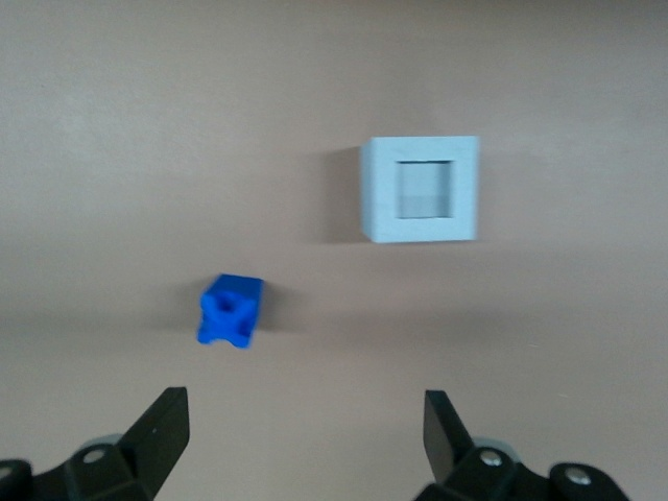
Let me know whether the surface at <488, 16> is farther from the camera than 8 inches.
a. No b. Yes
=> b
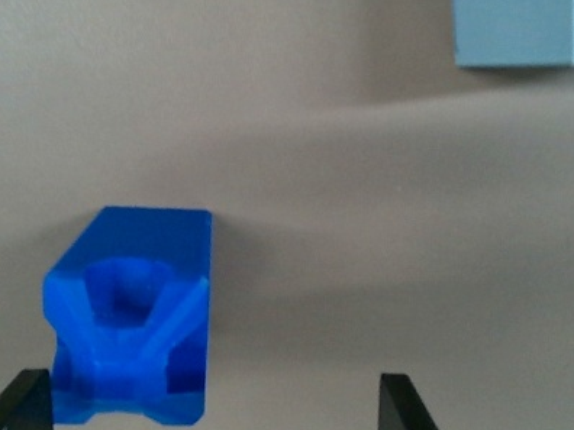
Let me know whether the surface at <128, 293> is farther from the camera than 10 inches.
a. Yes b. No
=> b
